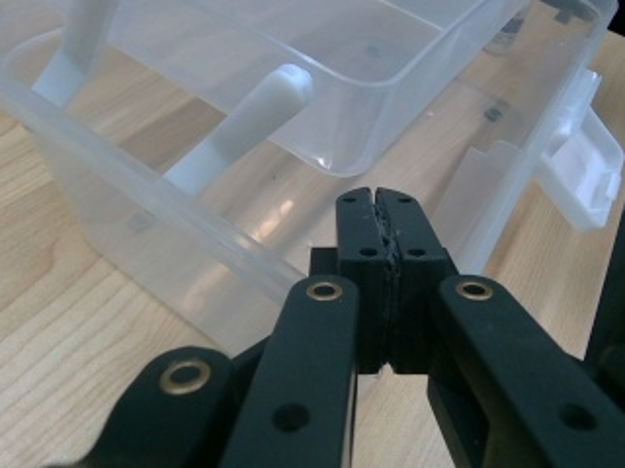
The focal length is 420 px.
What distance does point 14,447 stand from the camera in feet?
0.552

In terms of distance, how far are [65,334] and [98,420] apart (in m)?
0.043

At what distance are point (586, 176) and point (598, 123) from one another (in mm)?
34

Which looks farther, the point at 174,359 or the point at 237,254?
the point at 237,254

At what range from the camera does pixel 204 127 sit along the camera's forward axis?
28.6 centimetres

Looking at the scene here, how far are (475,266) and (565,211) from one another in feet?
0.337

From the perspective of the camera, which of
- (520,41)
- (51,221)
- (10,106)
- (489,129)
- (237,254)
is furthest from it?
(520,41)

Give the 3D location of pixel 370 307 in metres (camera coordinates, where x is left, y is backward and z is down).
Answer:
(-0.012, -0.086, 0.015)

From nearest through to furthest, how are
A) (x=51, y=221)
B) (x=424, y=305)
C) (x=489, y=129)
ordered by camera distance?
(x=424, y=305), (x=51, y=221), (x=489, y=129)

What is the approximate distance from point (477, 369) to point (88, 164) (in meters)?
0.126

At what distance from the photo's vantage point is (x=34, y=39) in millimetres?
158

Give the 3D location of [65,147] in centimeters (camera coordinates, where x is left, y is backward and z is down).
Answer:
(7.8, -13.8, -2.7)

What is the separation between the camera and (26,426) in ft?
0.567

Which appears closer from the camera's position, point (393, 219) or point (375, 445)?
point (393, 219)

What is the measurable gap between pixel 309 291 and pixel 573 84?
17.6 cm

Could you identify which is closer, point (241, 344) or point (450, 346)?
point (450, 346)

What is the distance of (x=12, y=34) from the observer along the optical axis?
0.152 meters

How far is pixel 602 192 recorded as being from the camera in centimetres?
19.4

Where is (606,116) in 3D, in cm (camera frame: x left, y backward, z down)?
(-26.7, -36.4, -10.7)

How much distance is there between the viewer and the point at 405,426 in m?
0.187

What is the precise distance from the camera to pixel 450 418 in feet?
0.234

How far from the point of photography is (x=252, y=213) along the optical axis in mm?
249

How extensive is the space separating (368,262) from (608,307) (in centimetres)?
32.0
